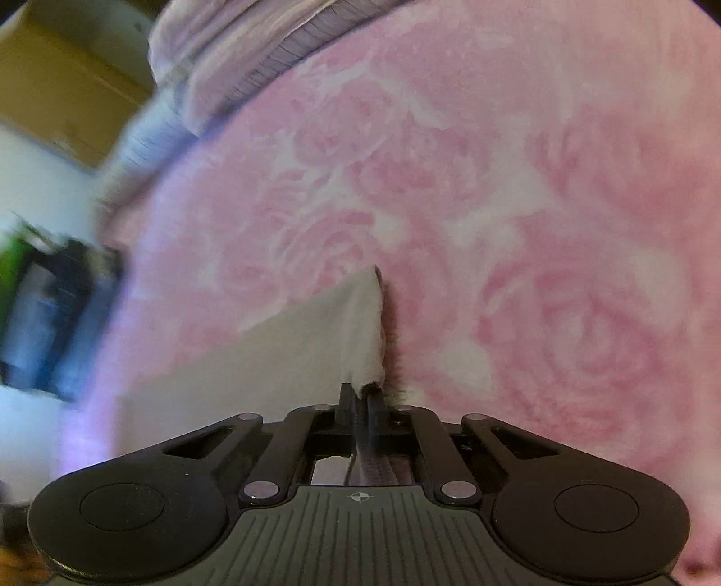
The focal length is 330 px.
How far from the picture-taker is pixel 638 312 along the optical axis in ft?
0.356

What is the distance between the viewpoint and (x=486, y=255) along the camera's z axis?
0.165 meters

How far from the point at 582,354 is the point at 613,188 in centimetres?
9.3

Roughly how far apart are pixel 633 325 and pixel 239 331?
10.50 inches

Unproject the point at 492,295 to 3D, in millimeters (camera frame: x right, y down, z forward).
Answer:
(68, -1, 155)

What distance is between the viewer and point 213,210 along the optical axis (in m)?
0.399

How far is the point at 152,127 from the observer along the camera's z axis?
21.59 inches

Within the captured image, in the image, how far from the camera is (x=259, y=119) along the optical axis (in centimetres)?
44.0

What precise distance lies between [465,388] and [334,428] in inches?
3.15

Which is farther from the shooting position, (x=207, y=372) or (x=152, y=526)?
(x=207, y=372)

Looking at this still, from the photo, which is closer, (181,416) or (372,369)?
(372,369)

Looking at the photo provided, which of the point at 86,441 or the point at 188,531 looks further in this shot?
the point at 86,441

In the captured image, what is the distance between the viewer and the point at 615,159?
0.443 feet

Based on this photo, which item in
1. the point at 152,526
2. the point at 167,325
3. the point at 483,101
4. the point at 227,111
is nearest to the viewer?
the point at 152,526

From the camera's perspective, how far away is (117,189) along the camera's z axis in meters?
0.677

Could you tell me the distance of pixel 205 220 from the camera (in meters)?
0.404

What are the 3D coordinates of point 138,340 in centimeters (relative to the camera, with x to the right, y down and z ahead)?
(-30.0, 6.2, 39.5)

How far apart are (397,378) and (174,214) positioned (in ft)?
1.666

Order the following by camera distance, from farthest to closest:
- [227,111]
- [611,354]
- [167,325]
[227,111]
[167,325]
[611,354]

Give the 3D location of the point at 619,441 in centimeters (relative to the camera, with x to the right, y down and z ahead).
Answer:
(10.9, 5.9, 9.4)

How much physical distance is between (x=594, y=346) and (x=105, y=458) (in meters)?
0.544

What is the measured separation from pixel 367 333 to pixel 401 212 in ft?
0.290

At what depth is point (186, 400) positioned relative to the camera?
0.222m
